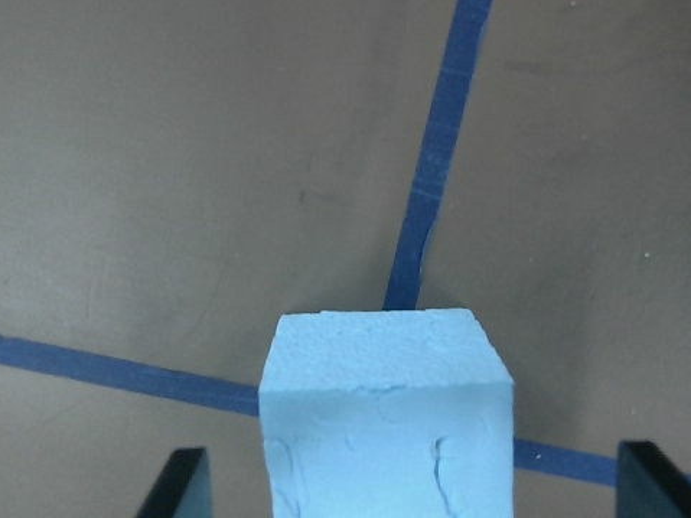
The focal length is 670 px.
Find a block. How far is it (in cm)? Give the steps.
Position in the image: (387, 406)
Edges: (263, 436), (511, 436)
Size in the image = 511 - 263 = 248 px
Actual size ≈ 5.6 cm
Distance from the camera = focal length * actual size / size in the image = 670 * 5.6 / 248 = 15.1 cm
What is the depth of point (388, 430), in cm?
15.2
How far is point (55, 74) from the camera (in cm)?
19.2
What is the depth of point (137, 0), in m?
0.189
